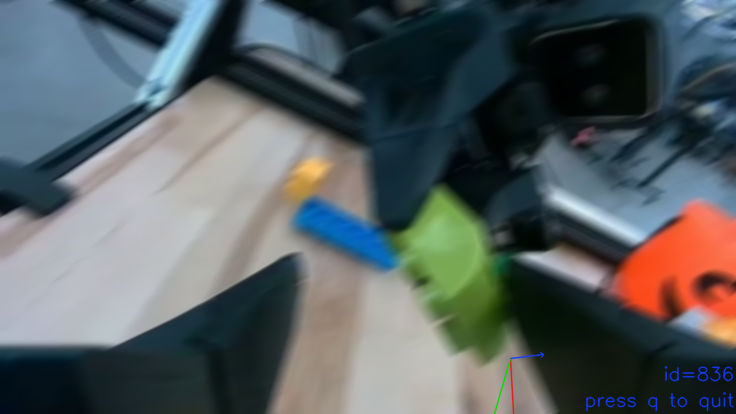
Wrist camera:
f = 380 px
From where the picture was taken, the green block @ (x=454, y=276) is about 95 mm away.
